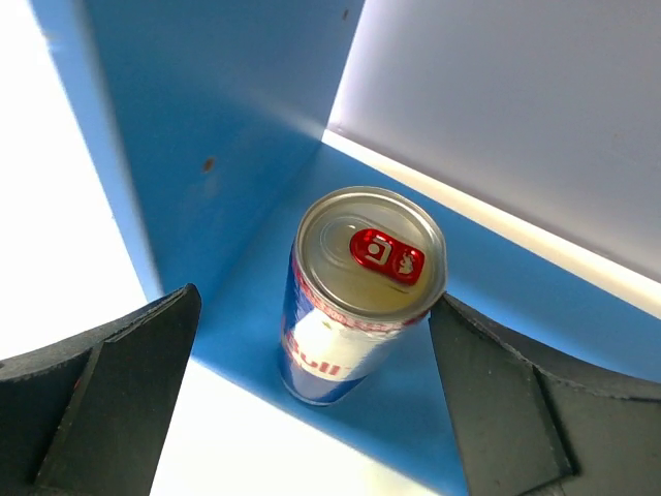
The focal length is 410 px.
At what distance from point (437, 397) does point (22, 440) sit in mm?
230

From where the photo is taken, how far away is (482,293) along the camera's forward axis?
29.9cm

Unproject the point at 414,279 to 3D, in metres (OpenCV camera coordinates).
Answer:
(0.028, 0.009, 0.130)

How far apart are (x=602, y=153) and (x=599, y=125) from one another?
2.4 centimetres

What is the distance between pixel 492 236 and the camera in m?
0.33

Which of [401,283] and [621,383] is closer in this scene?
[621,383]

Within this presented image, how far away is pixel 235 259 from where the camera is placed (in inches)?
10.26

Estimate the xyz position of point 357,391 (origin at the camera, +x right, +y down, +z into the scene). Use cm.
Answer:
(1.7, 8.5, 24.3)

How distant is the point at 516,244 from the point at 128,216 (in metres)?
0.30

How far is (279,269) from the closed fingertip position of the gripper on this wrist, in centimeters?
12.3

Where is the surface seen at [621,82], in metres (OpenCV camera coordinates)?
(0.187, -0.108, 0.256)

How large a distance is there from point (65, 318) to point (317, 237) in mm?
185

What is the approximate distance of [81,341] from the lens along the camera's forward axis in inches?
3.69

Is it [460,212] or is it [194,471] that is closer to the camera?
[194,471]

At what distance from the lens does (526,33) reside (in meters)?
0.25

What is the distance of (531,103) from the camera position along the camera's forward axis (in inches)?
11.23

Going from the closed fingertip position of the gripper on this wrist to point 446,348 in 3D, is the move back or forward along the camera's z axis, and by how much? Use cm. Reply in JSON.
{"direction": "back", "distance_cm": 2.1}

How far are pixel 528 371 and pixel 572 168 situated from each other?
291mm

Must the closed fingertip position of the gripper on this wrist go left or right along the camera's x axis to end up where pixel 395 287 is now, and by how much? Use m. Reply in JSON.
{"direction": "right", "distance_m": 0.027}

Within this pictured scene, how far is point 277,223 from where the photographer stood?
0.29 m

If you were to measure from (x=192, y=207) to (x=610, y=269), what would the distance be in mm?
356

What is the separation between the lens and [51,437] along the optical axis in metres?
0.07

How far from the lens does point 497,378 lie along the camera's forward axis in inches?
3.55

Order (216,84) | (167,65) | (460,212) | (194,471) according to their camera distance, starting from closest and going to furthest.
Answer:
(167,65) < (216,84) < (194,471) < (460,212)

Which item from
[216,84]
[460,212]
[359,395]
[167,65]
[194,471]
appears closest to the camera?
[167,65]

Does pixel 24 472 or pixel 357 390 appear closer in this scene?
pixel 24 472

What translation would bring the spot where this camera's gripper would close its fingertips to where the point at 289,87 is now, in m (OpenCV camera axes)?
(-0.013, -0.096, 0.045)
